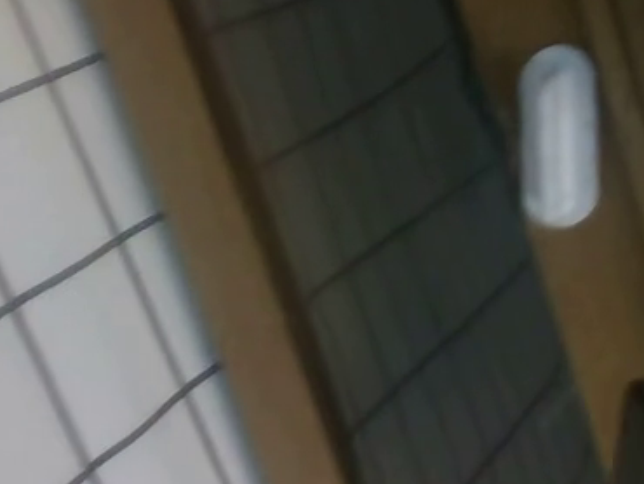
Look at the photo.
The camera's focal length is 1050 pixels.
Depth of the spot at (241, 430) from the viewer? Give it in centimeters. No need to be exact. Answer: ~33 cm
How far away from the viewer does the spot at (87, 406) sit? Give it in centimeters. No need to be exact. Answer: ~29 cm
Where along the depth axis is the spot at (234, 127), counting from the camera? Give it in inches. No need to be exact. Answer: ~11 in
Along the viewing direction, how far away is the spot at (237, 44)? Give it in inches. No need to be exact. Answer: ~11 in
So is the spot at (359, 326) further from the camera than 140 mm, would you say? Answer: yes
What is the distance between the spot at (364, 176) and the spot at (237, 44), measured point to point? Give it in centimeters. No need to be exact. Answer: ~5 cm
